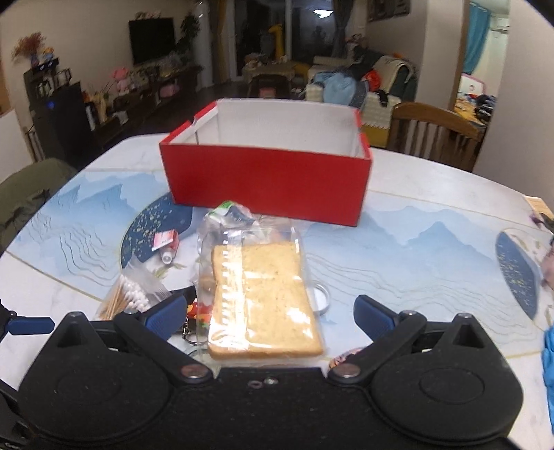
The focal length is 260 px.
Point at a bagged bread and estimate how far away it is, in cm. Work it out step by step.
Pixel: (262, 314)
Opposite edges: (213, 303), (308, 298)
Apparent span = sqrt((308 - 213)**2 + (303 - 298)**2) = 95 px
True span ~ 7.2 cm
Depth = focal length * true span / apparent span = 260 * 7.2 / 95 = 19.7 cm
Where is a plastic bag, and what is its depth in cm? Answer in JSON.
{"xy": [135, 291], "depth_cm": 22.4}
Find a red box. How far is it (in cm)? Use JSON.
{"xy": [287, 158], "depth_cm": 29.3}
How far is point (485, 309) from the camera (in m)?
0.24
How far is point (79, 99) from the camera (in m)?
1.59
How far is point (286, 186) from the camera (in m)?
0.32
